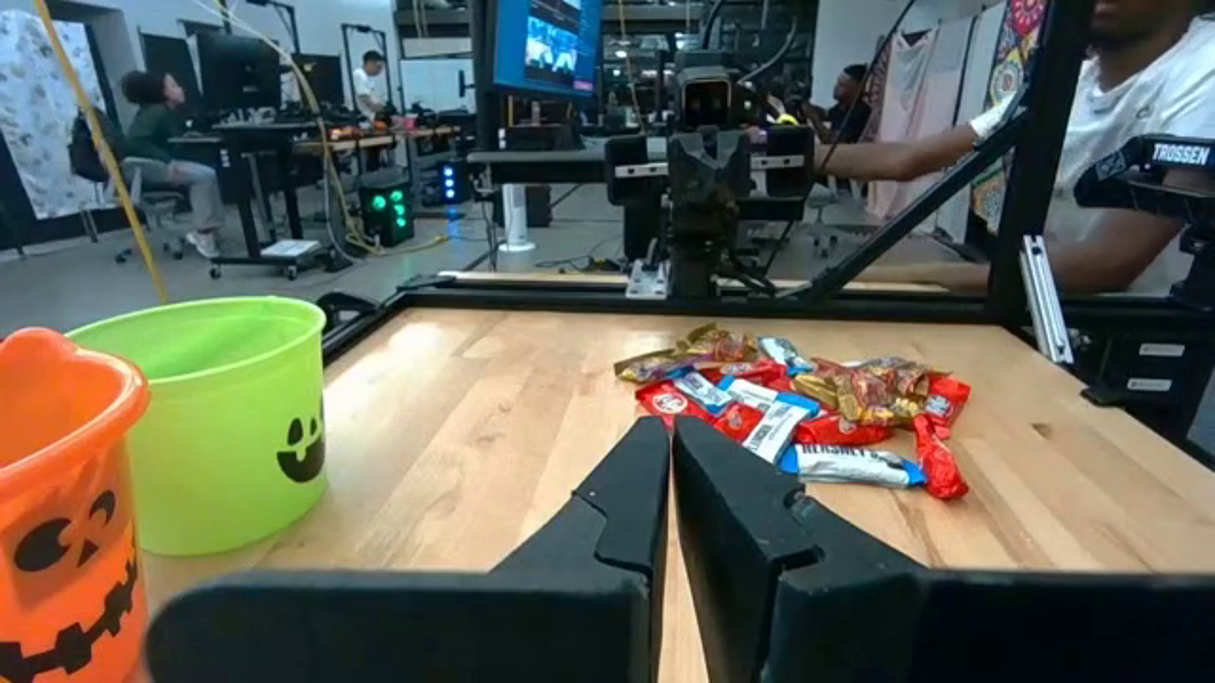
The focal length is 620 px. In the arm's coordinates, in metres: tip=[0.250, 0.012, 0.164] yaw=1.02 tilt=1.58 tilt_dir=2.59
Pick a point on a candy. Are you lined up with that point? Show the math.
Candy: pixel (821, 463)
Where the gripper would land if lowered straight down: below the picture
Offset right in the picture ≈ 0.130 m
Offset up in the picture ≈ 0.269 m
Picture right, in the arm's axes = (cos(yaw), sin(yaw)) = (cos(1.02), sin(1.02)) = (0.523, 0.852)
Picture up, in the arm's axes = (-sin(yaw), cos(yaw)) = (-0.852, 0.523)
Move = offset right * picture right + offset up * picture up = 0.130 * (0.523, 0.852) + 0.269 * (-0.852, 0.523) = (-0.161, 0.251) m
Target = tip + move = (0.250, 0.012) + (-0.161, 0.251) = (0.089, 0.263) m
Distance to move = sqrt((-0.161)^2 + 0.251^2) = 0.298 m
Lined up (within 0.02 m)? 0.298 >= 0.02, so no
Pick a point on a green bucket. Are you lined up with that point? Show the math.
Green bucket: pixel (224, 444)
Where the gripper would land if lowered straight down: below the picture
Offset right in the picture ≈ -0.219 m
Offset up in the picture ≈ 0.195 m
Picture right, in the arm's axes = (cos(yaw), sin(yaw)) = (cos(1.02), sin(1.02)) = (0.523, 0.852)
Picture up, in the arm's axes = (-sin(yaw), cos(yaw)) = (-0.852, 0.523)
Move = offset right * picture right + offset up * picture up = -0.219 * (0.523, 0.852) + 0.195 * (-0.852, 0.523) = (-0.281, -0.085) m
Target = tip + move = (0.250, 0.012) + (-0.281, -0.085) = (-0.031, -0.073) m
Distance to move = sqrt((-0.281)^2 + (-0.085)^2) = 0.294 m
Lined up (within 0.02 m)? 0.294 >= 0.02, so no
